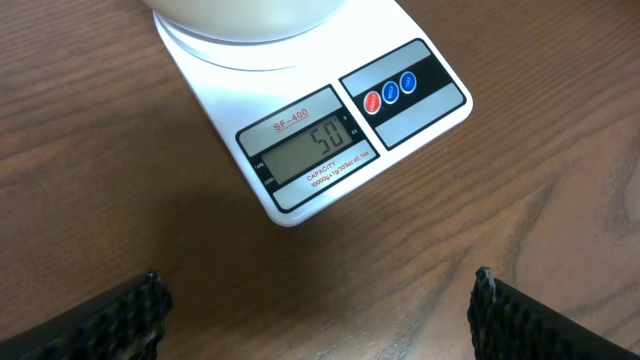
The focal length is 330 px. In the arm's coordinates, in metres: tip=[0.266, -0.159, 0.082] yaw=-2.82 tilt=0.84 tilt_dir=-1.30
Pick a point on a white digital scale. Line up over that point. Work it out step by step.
White digital scale: at (327, 100)
Spot straight below the gripper: (312, 302)
Error right in the picture ~ 0.007 m
Error up in the picture ~ 0.115 m
Picture right, in the arm's axes = (cos(yaw), sin(yaw)) = (cos(-2.82), sin(-2.82)) = (-0.949, -0.316)
Picture up, in the arm's axes = (-sin(yaw), cos(yaw)) = (0.316, -0.949)
Move = error right * picture right + error up * picture up = 0.007 * (-0.949, -0.316) + 0.115 * (0.316, -0.949) = (0.030, -0.111) m
New position = tip + move = (0.266, -0.159) + (0.030, -0.111) = (0.296, -0.270) m
Distance to move = sqrt(0.030**2 + (-0.111)**2) = 0.115 m
Lined up before the move (within 0.02 m)? 0.115 >= 0.02, so no
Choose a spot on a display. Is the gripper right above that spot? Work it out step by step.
Display: at (325, 138)
Spot straight below the gripper: (312, 302)
Error right in the picture ~ 0.006 m
Error up in the picture ~ 0.090 m
Picture right, in the arm's axes = (cos(yaw), sin(yaw)) = (cos(-2.82), sin(-2.82)) = (-0.949, -0.316)
Picture up, in the arm's axes = (-sin(yaw), cos(yaw)) = (0.316, -0.949)
Move = error right * picture right + error up * picture up = 0.006 * (-0.949, -0.316) + 0.090 * (0.316, -0.949) = (0.023, -0.087) m
New position = tip + move = (0.266, -0.159) + (0.023, -0.087) = (0.289, -0.246) m
Distance to move = sqrt(0.023**2 + (-0.087)**2) = 0.090 m
Lined up (within 0.02 m)? 0.090 >= 0.02, so no
